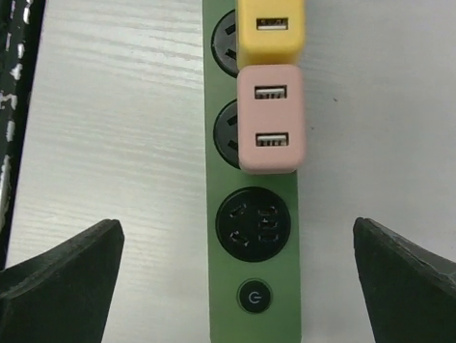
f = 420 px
fingertips to the pink plug @ (271, 118) along approach axis ... 36 mm.
fingertip approach distance the yellow plug @ (271, 5) ... 70 mm.
the yellow plug @ (271, 5) lateral position vs fingertips ... Right by 14 mm.
range to the round power button from gripper tips ... 67 mm.
the pink plug @ (271, 118) lateral position vs fingertips ... Right by 13 mm.
